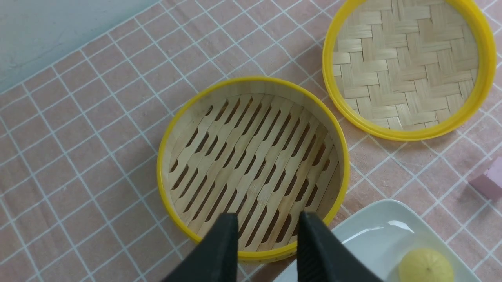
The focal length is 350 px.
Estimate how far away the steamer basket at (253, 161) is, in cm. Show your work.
Actual span ~ 22.2 cm
Opposite edges: (167, 128), (340, 204)
Span in pixels = sqrt((340 - 167)**2 + (204 - 128)**2) = 189 px
Depth = focal length * actual span / span in pixels = 350 * 22.2 / 189 = 41.1 cm
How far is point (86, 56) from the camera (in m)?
0.538
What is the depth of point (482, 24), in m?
0.436
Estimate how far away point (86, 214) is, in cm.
44.1
